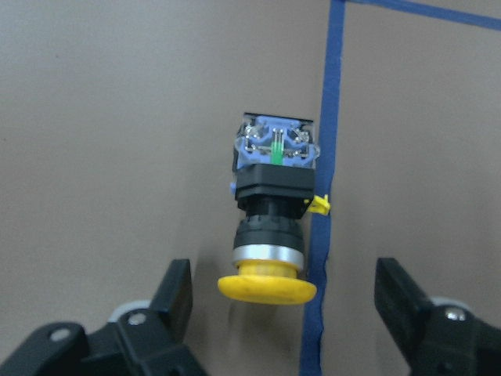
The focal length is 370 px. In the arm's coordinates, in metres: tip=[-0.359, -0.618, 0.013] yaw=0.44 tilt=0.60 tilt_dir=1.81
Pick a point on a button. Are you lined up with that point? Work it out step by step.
Button: at (274, 212)
Going straight down, the gripper lands at: (283, 275)
Gap right in the picture ≈ -0.007 m
Gap up in the picture ≈ 0.022 m
Picture right, in the arm's axes = (cos(yaw), sin(yaw)) = (cos(0.44), sin(0.44)) = (0.905, 0.426)
Picture up, in the arm's axes = (-sin(yaw), cos(yaw)) = (-0.426, 0.905)
Move = gap right × picture right + gap up × picture up = -0.007 × (0.905, 0.426) + 0.022 × (-0.426, 0.905) = (-0.016, 0.017) m
Goal = tip + move = (-0.359, -0.618) + (-0.016, 0.017) = (-0.375, -0.601) m
Length of the move = √((-0.016)² + 0.017²) = 0.023 m
Lined up (within 0.02 m)? 0.023 ≥ 0.02, so no
